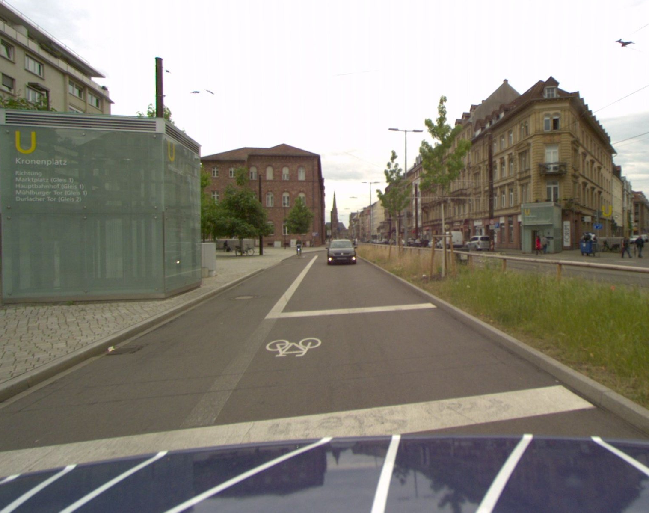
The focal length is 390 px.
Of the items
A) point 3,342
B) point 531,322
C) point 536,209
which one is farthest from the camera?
point 536,209

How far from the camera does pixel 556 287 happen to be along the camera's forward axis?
6978 mm

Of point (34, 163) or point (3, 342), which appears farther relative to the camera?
point (34, 163)

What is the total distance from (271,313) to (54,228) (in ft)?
17.5

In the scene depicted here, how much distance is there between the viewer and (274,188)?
7224 centimetres

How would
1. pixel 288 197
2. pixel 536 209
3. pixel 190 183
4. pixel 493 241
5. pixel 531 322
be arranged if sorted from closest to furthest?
pixel 531 322 < pixel 190 183 < pixel 536 209 < pixel 493 241 < pixel 288 197

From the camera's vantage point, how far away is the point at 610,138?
55.2 m

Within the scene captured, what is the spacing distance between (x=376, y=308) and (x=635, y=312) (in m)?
5.33

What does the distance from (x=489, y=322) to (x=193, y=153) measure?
9.92 m

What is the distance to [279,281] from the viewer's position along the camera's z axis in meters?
15.8

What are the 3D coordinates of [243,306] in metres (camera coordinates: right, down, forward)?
(-1.93, 1.25, 10.54)

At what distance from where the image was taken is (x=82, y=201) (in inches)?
400

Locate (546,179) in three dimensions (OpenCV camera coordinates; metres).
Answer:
(22.55, -7.76, 35.76)

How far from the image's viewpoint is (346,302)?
10047 millimetres

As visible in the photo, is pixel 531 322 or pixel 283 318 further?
pixel 283 318

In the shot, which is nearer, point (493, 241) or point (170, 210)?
point (170, 210)

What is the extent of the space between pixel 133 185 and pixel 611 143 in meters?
64.4

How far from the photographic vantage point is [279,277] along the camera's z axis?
17.6 m

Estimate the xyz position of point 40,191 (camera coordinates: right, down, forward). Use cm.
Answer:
(-623, -148, 1013)

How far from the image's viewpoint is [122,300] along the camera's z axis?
33.5ft

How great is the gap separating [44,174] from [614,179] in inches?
2992

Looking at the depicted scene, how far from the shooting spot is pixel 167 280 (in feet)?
35.2

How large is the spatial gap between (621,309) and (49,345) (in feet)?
28.1
